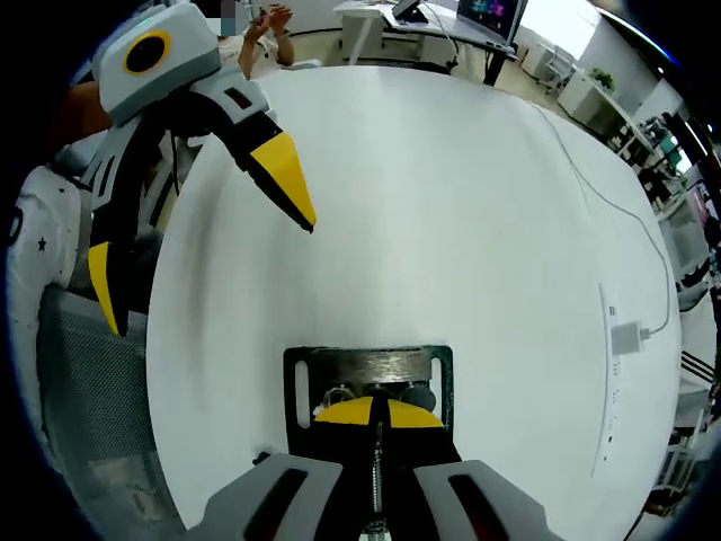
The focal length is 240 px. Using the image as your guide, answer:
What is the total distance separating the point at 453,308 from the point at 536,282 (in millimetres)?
108

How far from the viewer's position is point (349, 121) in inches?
10.14

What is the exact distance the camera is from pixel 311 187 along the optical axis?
0.225 m

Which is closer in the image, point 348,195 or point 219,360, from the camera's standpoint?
point 219,360

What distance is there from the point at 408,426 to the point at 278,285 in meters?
0.160

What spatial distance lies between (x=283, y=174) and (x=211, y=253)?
0.165m

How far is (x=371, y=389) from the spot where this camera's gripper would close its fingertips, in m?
0.013

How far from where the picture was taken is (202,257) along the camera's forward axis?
20.1 cm

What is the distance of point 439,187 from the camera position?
0.233m

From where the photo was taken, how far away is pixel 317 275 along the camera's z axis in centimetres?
20.1

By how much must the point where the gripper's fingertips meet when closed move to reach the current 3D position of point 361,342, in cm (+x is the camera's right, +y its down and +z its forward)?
(-1.2, -1.7, 6.3)

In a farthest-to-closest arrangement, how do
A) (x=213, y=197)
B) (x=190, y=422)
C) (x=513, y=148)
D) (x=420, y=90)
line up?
(x=420, y=90)
(x=513, y=148)
(x=213, y=197)
(x=190, y=422)

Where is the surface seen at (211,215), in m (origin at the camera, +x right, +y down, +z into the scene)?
(-0.176, -0.078, 0.214)

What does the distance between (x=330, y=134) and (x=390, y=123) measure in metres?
0.080

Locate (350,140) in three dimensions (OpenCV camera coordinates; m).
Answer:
(-0.023, -0.174, 0.247)

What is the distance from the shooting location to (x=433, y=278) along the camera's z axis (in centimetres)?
20.6

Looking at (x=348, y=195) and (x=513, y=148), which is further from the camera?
(x=513, y=148)

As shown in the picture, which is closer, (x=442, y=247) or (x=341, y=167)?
(x=442, y=247)

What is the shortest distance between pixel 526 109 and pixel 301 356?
0.582 metres

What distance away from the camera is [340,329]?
7.51 inches

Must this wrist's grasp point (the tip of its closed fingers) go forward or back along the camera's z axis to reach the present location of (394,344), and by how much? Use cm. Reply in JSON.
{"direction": "forward", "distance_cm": 6.4}

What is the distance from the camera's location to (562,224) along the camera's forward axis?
23.5 centimetres

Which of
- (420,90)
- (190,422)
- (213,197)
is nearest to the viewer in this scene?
(190,422)

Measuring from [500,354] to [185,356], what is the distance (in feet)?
0.983

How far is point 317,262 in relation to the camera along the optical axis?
0.672 ft

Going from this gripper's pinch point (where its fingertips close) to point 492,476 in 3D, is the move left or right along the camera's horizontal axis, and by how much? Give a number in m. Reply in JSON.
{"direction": "right", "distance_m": 0.031}

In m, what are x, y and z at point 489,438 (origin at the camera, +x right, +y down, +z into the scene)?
(0.110, 0.141, 0.169)
